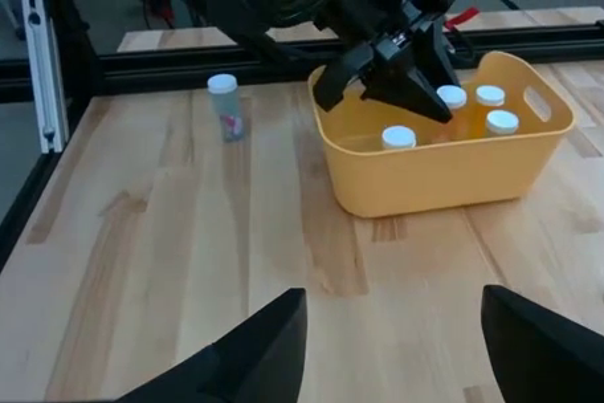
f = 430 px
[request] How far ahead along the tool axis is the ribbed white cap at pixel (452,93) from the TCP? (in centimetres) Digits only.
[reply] 30
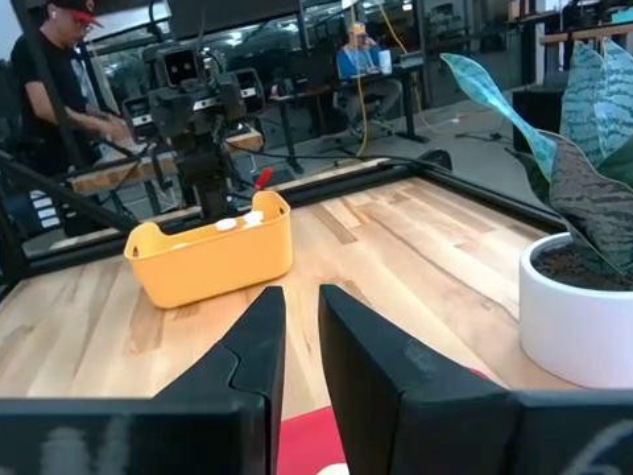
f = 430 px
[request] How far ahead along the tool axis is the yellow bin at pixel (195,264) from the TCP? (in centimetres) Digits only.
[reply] 35
